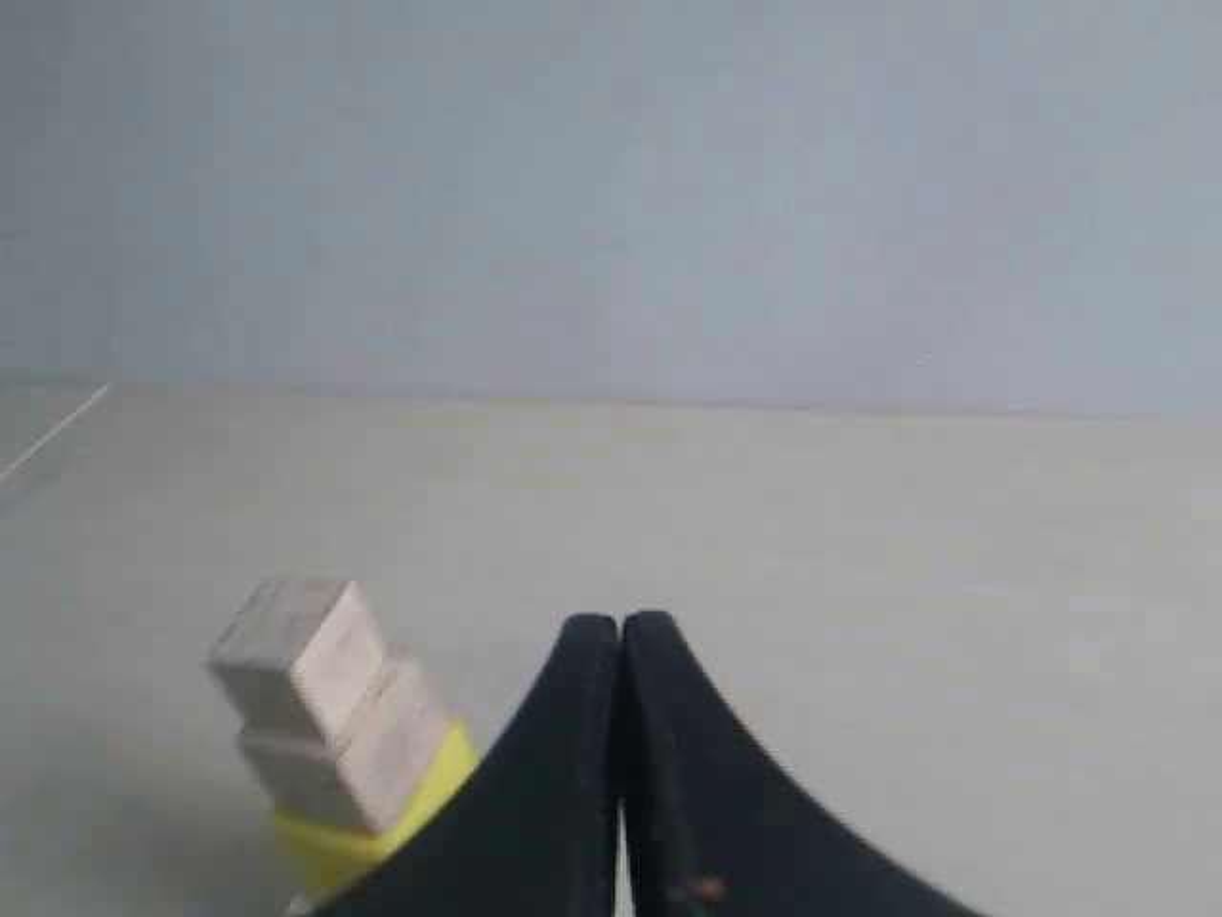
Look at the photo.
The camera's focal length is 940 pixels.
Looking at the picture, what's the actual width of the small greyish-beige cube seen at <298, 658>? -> 5.5cm.
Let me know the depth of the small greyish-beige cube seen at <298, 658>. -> 32.7cm.
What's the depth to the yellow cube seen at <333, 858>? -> 37.9cm.
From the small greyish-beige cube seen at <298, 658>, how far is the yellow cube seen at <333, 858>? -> 10.7cm.
